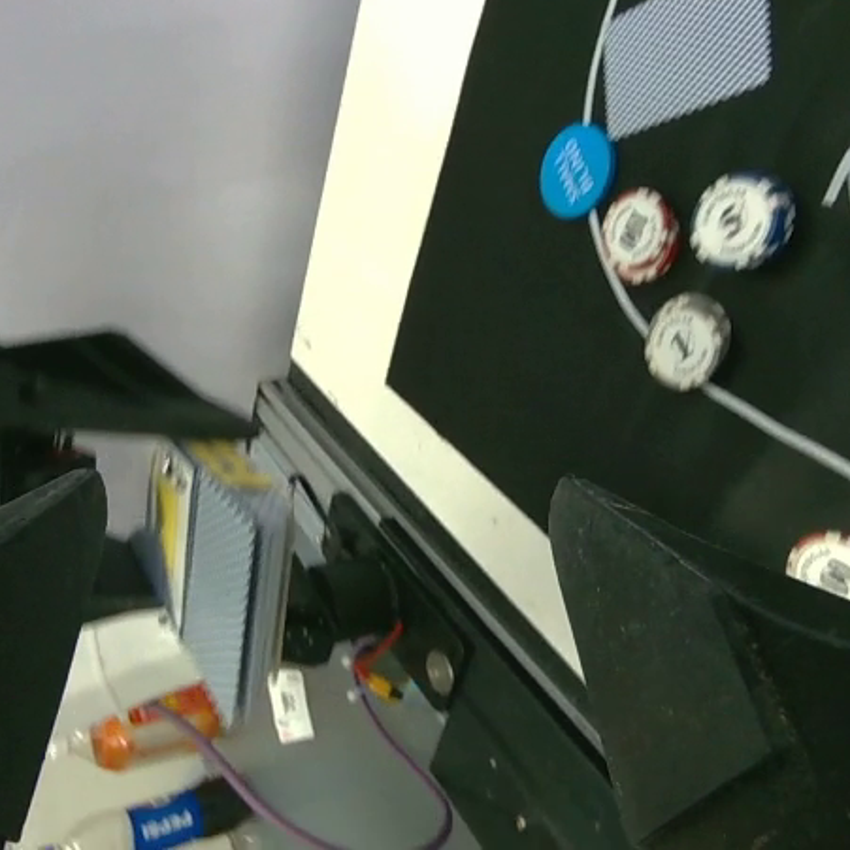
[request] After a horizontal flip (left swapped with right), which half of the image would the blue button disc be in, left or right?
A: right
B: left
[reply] B
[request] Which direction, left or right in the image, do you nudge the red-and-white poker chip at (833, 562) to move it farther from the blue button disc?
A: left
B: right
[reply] B
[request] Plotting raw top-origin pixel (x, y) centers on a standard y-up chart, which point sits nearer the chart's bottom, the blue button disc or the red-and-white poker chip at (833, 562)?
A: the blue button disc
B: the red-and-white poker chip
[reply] A
